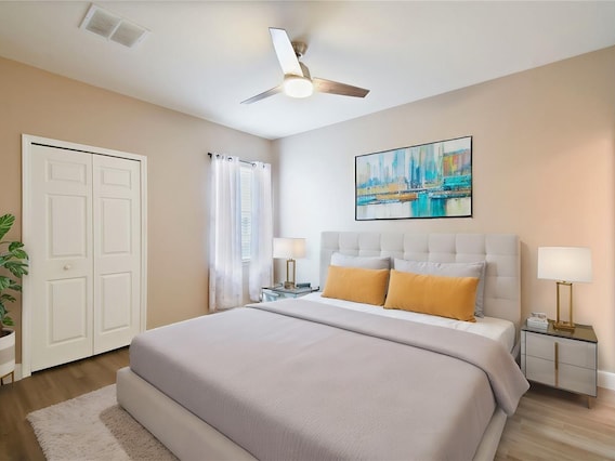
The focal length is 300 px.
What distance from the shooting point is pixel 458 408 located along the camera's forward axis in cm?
127

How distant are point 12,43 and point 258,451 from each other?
11.1ft

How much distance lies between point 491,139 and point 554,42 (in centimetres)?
83

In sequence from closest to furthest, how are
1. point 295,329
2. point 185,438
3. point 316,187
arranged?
point 185,438
point 295,329
point 316,187

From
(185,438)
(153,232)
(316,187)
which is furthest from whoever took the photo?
(316,187)

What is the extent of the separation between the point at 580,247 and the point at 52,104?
4790mm

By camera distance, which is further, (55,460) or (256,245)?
(256,245)

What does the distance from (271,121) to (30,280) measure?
3050 mm

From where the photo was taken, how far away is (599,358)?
244 centimetres

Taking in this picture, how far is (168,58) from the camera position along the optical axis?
2589 millimetres

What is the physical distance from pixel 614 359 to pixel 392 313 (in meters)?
1.72

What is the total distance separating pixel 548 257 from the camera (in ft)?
7.74

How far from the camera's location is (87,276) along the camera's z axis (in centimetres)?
309

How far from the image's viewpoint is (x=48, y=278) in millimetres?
2837

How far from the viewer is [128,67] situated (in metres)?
2.74

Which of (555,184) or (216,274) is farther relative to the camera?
(216,274)

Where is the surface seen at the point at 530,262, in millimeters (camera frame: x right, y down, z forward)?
(2010, 288, 2730)

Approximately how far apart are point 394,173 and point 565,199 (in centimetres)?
158

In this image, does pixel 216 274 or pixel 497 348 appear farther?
pixel 216 274

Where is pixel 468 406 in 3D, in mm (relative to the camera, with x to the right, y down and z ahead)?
(700, 765, 1319)

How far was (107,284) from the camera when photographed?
322 cm

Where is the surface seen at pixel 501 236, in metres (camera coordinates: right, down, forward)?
(1.75, 0.05, 2.73)

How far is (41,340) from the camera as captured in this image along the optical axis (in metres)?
2.80
